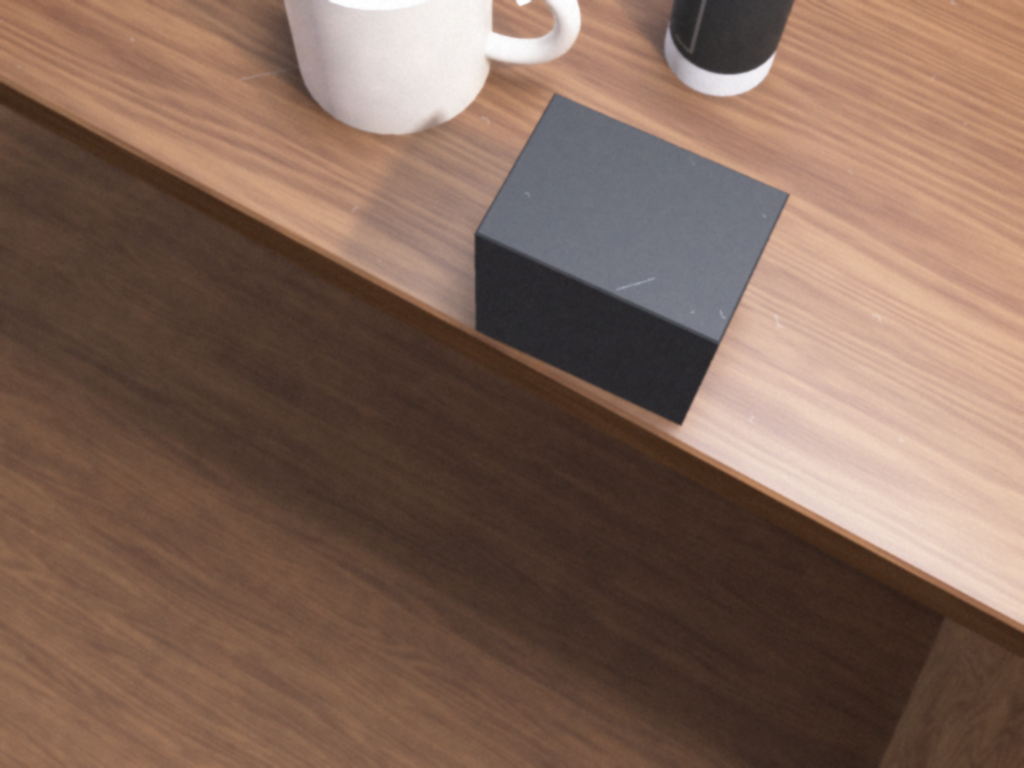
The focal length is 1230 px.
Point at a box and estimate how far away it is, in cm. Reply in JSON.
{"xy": [619, 256], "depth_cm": 40.4}
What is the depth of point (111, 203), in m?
1.281
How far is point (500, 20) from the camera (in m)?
0.535
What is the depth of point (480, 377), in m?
1.221
